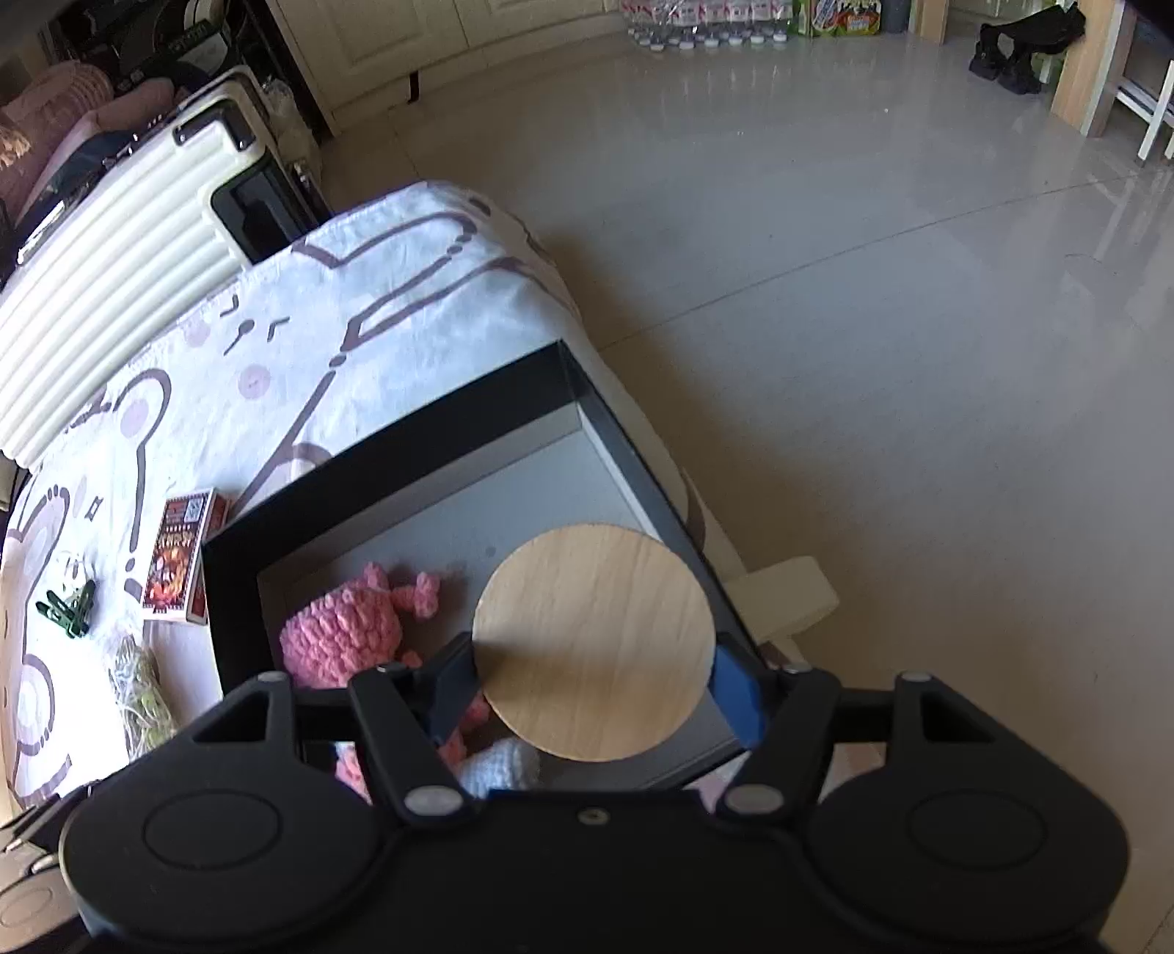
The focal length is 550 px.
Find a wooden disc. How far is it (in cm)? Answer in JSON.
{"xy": [593, 641], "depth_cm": 12.3}
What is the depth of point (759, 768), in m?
0.06
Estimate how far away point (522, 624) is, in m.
0.12
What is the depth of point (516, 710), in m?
0.12
